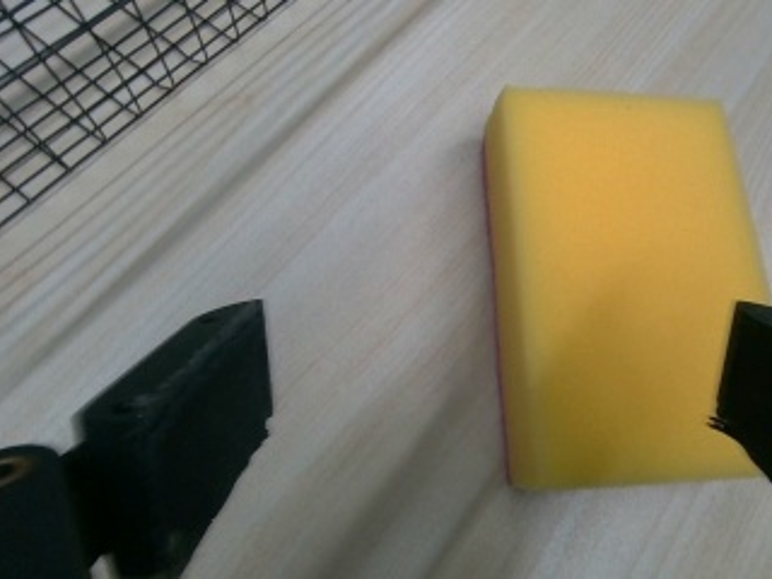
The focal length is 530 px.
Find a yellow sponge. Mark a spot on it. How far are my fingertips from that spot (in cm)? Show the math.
Where the fingertips would meet: at (493, 324), depth ≈ 11.4 cm
Yellow sponge: at (623, 242), depth ≈ 13.9 cm
Forward = object depth - fingertip depth = 13.9 - 11.4 = 2.5 cm
Right of the fingertips ≈ 3.7 cm
Down from the fingertips ≈ -2.0 cm
Straight-line distance = √(forward² + right² + down²) = √(2.5² + 3.7² + (-2.0)²) = 4.9 cm
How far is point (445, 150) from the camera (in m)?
0.173
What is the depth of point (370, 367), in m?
0.149
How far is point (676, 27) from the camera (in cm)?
20.5
